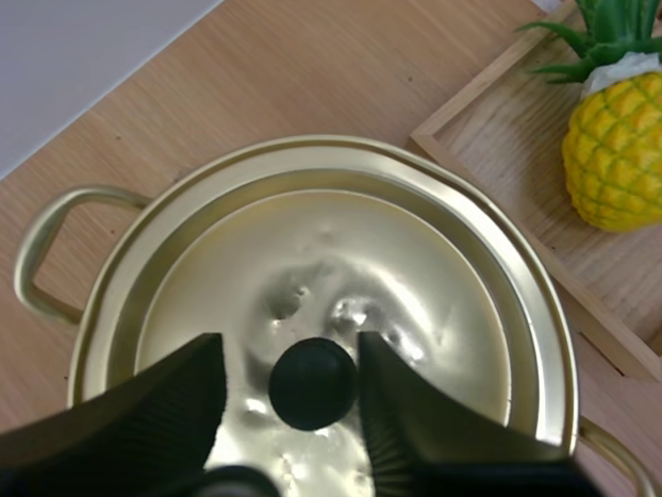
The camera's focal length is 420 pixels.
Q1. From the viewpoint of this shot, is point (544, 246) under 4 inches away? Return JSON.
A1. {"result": false}

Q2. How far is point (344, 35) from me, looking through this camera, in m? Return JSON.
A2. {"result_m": 0.244}

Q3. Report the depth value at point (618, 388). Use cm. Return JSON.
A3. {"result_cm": 20.2}

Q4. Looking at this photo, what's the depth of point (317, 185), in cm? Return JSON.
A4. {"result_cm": 15.5}

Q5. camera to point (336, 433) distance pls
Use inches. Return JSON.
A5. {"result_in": 5.3}

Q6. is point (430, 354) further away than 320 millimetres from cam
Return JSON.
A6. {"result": false}

